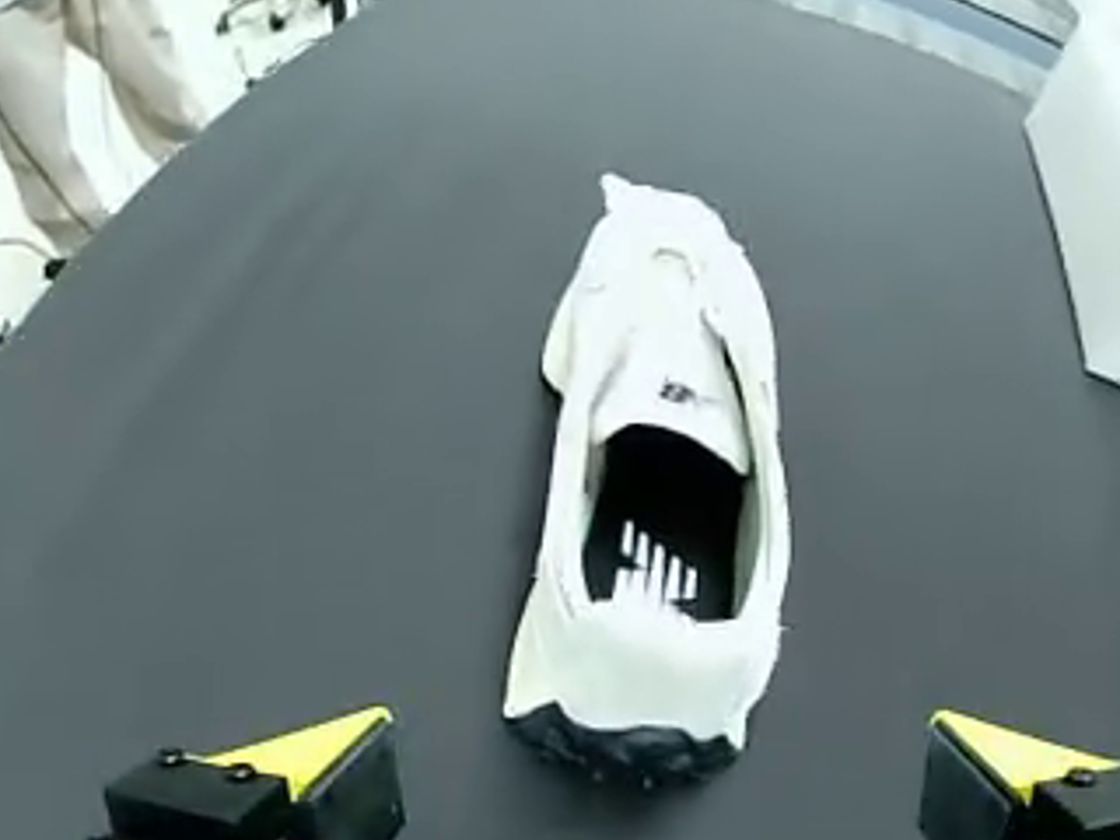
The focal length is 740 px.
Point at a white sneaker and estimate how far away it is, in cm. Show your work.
Position in the image: (694, 341)
Edge pixels: (551, 472), (785, 498)
Apparent size = √((785 - 551)² + (498 - 472)²) = 235 px
Physical size ≈ 7.9 cm
Distance = focal length · physical size / apparent size = 740 · 7.9 / 235 = 24.9 cm
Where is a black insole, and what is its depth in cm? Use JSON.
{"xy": [663, 488], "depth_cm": 29.3}
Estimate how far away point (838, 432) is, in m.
0.375
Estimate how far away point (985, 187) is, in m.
0.558
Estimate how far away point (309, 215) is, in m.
0.403
